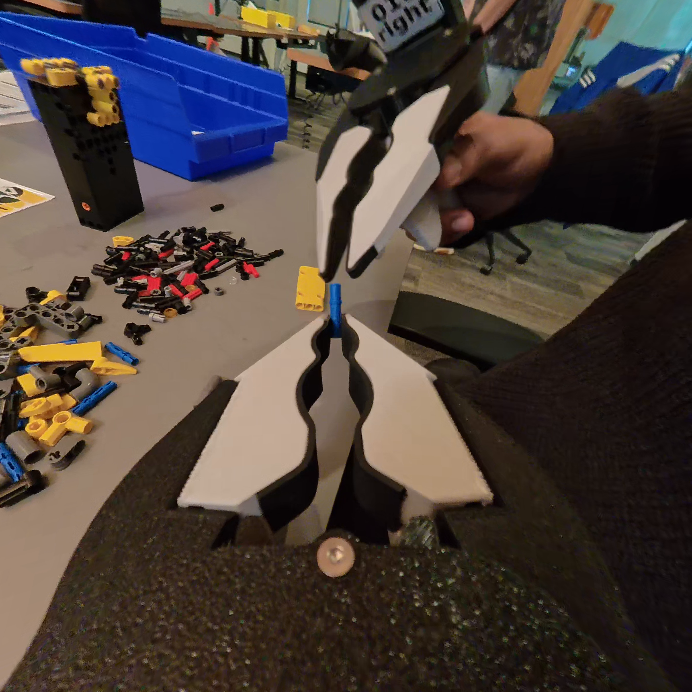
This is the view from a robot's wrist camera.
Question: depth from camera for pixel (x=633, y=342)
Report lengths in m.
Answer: Looks like 0.150 metres.

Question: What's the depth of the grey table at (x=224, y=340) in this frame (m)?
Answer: It's 0.228 metres away.

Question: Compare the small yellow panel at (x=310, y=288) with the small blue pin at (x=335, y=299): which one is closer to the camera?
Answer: Looks like the small blue pin.

